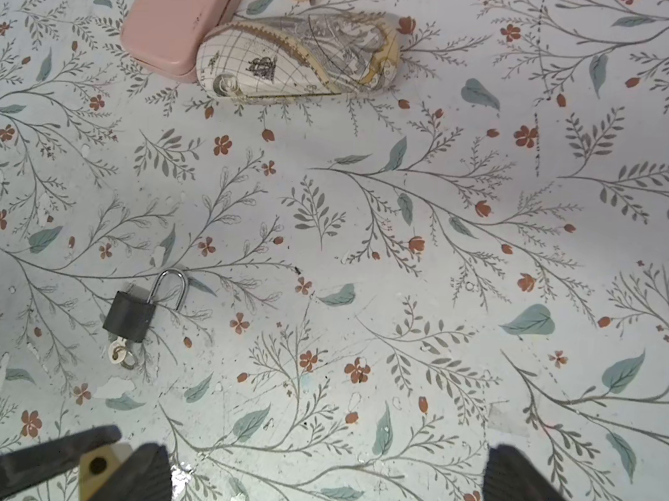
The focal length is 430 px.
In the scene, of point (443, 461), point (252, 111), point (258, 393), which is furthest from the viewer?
point (252, 111)

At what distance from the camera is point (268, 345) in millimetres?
316

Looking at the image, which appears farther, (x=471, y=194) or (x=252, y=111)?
(x=252, y=111)

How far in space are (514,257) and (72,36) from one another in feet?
1.397

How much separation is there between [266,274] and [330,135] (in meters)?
0.114

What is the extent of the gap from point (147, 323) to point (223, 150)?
0.458 ft

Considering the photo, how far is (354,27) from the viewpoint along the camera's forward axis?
1.013ft

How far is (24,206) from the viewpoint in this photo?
14.34 inches

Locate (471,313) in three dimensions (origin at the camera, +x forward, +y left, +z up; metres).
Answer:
(0.300, -0.095, -0.040)

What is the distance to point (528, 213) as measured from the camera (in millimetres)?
305

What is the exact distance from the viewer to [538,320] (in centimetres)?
29.3

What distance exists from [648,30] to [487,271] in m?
0.210

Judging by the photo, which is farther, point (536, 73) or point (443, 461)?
point (536, 73)

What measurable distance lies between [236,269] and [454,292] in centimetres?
16.2

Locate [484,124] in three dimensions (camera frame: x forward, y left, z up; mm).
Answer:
(319, -113, 90)

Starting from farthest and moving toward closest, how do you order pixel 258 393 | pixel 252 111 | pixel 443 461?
pixel 252 111
pixel 258 393
pixel 443 461

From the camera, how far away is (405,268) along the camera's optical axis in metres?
0.311

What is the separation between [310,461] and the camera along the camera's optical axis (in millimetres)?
300

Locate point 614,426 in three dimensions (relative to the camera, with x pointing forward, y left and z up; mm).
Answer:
(278, -176, -103)

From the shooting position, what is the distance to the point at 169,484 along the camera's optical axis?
0.100 meters

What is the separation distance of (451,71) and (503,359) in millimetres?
205

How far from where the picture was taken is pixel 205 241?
0.336 m
